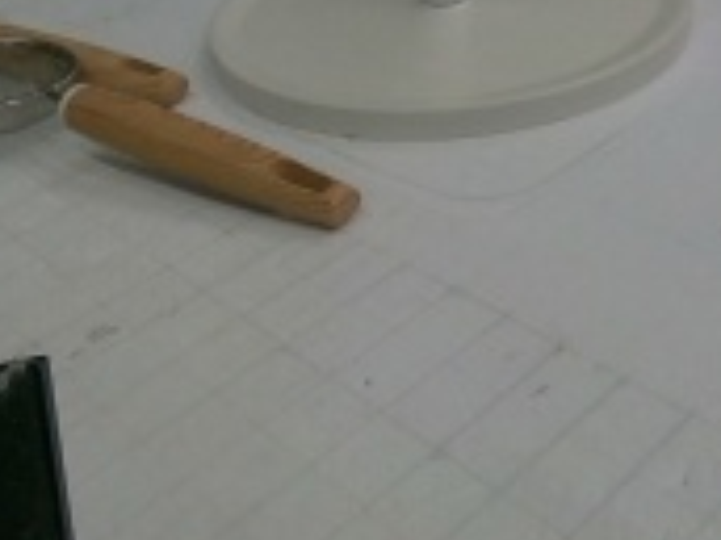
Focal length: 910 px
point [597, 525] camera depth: 19.0 centimetres.
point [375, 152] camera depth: 33.0 centimetres.
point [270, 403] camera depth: 23.4 centimetres.
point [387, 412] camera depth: 22.6 centimetres.
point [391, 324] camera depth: 25.3 centimetres.
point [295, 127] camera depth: 35.2 centimetres.
